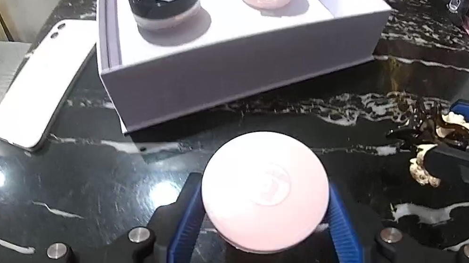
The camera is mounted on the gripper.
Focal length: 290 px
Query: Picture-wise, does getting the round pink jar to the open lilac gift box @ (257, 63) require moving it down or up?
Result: Up.
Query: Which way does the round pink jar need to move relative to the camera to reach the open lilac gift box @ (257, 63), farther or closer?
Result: Farther.
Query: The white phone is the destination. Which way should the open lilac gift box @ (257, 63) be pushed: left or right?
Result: Left.
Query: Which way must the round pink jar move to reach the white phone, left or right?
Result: Left.
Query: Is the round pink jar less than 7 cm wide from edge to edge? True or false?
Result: True.
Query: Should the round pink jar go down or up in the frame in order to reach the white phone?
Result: Up.
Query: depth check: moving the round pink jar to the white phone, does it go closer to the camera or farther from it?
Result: Farther.
